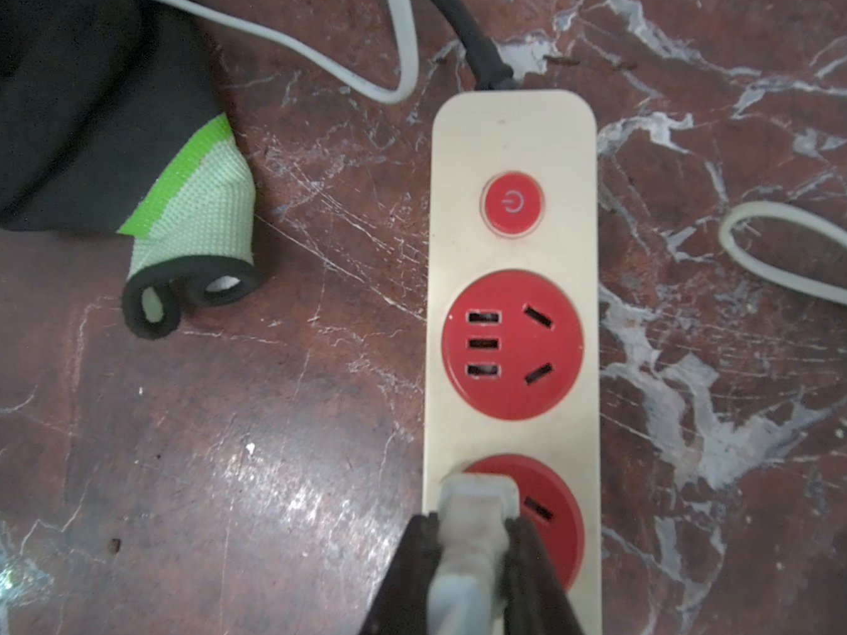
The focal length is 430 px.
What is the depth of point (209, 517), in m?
0.144
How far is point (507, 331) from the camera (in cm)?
11.2
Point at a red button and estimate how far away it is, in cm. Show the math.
Pixel: (512, 203)
Endpoints: (513, 171), (513, 237)
Size in pixels = 237 − 171 = 66 px
Physical size ≈ 1.7 cm
Distance = focal length × physical size / size in pixels = 430 × 1.7 / 66 = 11.1 cm
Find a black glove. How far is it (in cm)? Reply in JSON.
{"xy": [73, 74], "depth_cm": 14.0}
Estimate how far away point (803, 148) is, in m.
0.141
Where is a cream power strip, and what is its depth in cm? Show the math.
Pixel: (514, 139)
Endpoints: (425, 373), (598, 371)
Size in pixels = √((598 − 425)² + (373 − 371)²) = 173 px
Physical size ≈ 4.5 cm
Distance = focal length × physical size / size in pixels = 430 × 4.5 / 173 = 11.2 cm
